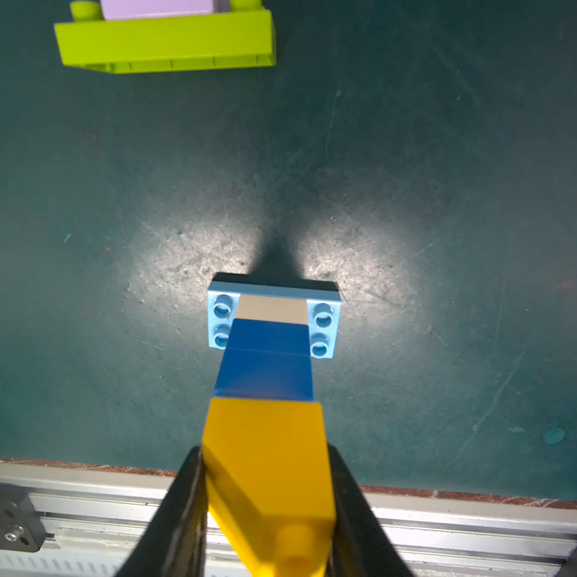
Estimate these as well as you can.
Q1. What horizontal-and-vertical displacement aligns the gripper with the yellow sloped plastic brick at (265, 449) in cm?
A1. 0.2 cm to the right; 1.4 cm up

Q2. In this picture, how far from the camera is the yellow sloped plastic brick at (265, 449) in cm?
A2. roughly 8.4 cm

